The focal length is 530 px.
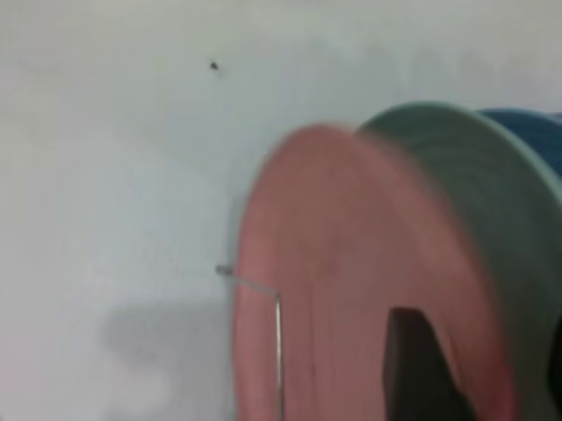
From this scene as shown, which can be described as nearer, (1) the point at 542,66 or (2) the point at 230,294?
(2) the point at 230,294

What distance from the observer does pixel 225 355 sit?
30.0 cm

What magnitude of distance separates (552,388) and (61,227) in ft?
0.79

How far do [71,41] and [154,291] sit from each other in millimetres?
148

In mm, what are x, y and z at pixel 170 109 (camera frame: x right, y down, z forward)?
(-62, -62, 313)

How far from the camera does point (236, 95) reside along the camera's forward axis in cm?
32.6

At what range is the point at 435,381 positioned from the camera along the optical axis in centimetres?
9.3

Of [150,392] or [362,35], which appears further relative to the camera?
[362,35]

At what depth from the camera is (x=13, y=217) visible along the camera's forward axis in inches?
11.04

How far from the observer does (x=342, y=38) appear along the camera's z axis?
353mm

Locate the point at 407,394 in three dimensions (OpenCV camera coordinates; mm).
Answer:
(22, 30, 90)

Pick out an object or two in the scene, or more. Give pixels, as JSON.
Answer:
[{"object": "rack", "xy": [278, 352]}, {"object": "teal-green plate", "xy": [491, 175]}]

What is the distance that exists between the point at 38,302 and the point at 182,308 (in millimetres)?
73

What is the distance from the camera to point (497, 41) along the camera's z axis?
387 millimetres

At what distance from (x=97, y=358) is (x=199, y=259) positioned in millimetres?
74

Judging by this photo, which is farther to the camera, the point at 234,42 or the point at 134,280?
the point at 234,42

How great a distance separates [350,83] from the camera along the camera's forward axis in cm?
35.0

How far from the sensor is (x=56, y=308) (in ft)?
0.92
